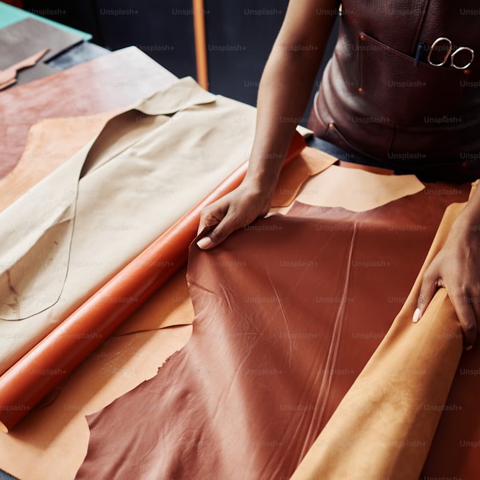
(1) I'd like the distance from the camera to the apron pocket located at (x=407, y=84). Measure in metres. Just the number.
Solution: 0.917
